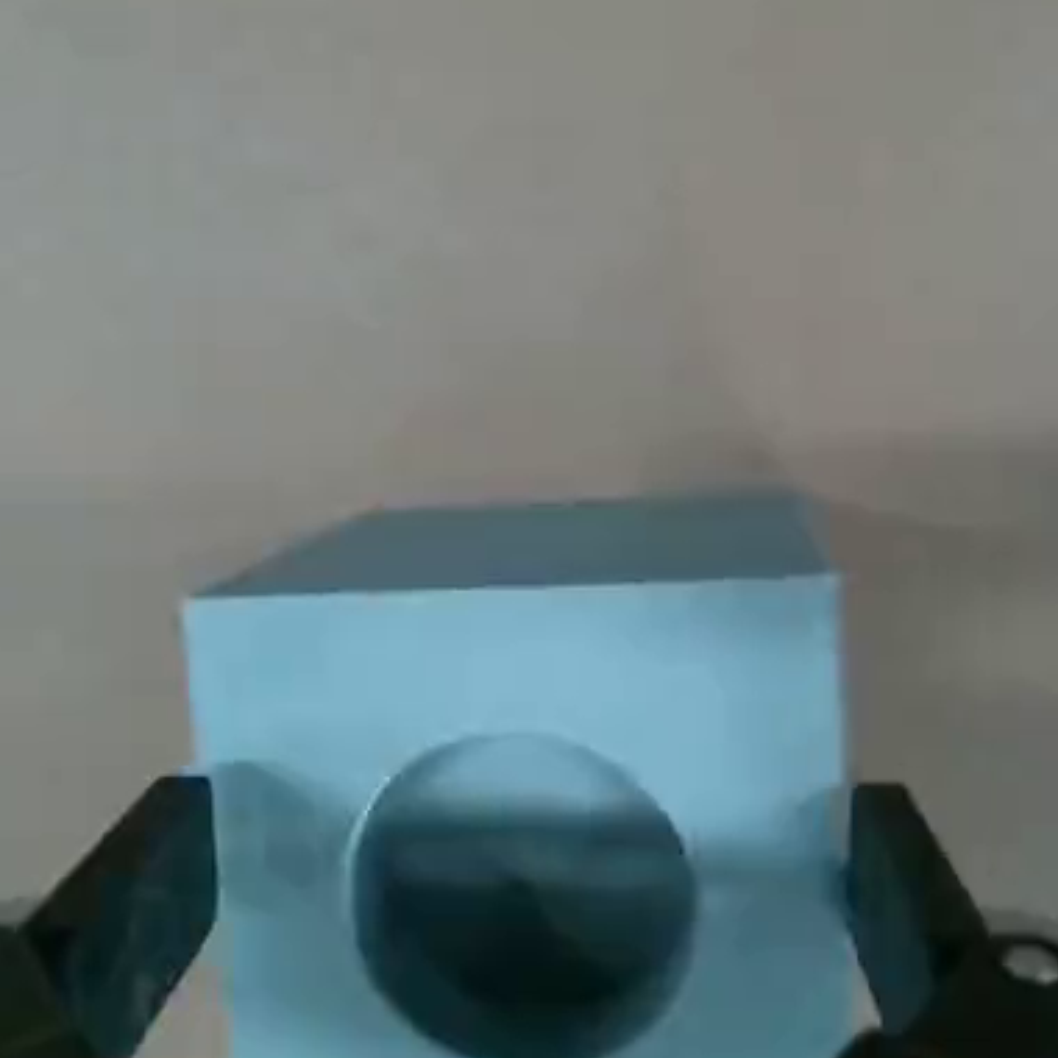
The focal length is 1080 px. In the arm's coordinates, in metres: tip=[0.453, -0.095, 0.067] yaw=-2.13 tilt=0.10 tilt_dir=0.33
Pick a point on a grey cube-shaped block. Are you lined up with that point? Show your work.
Grey cube-shaped block: at (535, 878)
Spot straight below the gripper: (538, 795)
Error right in the picture ≈ -0.001 m
Error up in the picture ≈ -0.013 m
Picture right, in the arm's axes = (cos(yaw), sin(yaw)) = (cos(-2.13), sin(-2.13)) = (-0.531, -0.848)
Picture up, in the arm's axes = (-sin(yaw), cos(yaw)) = (0.848, -0.531)
Move = error right · picture right + error up · picture up = -0.001 · (-0.531, -0.848) + (-0.013) · (0.848, -0.531) = (-0.010, 0.008) m
New position = tip + move = (0.453, -0.095) + (-0.010, 0.008) = (0.443, -0.087) m
Distance to move = √((-0.010)² + 0.008²) = 0.013 m
Lined up (within 0.02 m)? 0.013 < 0.02, so yes
